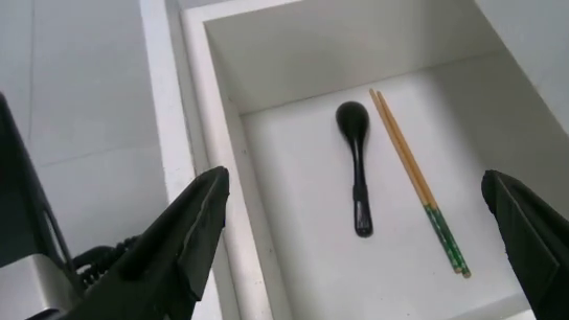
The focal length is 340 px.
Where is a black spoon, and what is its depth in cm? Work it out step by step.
Pixel: (361, 204)
Edge pixels: (351, 101), (356, 234)
Size in the image = √((356 - 351)² + (234 - 101)²) = 133 px
Real size ≈ 15.3 cm
Distance = focal length · real size / size in the image = 340 · 15.3 / 133 = 39.1 cm
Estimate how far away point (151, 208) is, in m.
0.794
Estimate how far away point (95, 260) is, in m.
0.528
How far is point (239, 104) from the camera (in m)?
0.396
